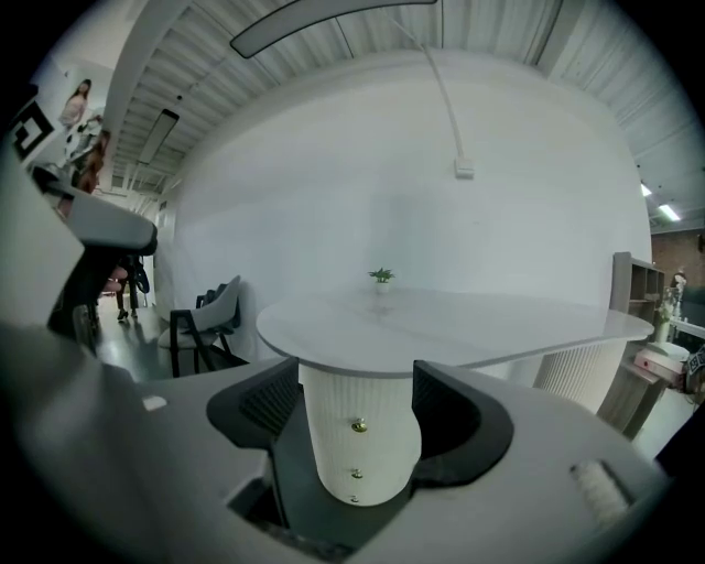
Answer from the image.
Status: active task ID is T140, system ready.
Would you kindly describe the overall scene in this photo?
This is a wide-angle indoor view of a room with a plain wall and a ribbed ceiling with long light fixtures. A pale table with rounded ends stands in the middle, with a chair to its left and a shelving unit to its right. The dark jaws of a gripper are visible in the foreground.
Can you tell how far the small plant at (382,274) is from the camera? I need it in cm. No need to be exact. Just the number.
61
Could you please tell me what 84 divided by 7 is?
It is 12.
Need the camera-distance difference: the spot at (272,163) minus the spot at (401,263). I need it in cm. No need to be exact. Just the number.
19
what is distance of the spot at (335,264) to the camera
I need it in cm. No need to be exact. Just the number.
82
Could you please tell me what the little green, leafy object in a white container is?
It is a small potted plant.
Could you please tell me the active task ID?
The active task ID is T140.
Tell me how far into the scene the top knob at (358,424) sits, measured from the camera. I need it in cm. No need to be exact. Just the number.
23
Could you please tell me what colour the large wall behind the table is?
White
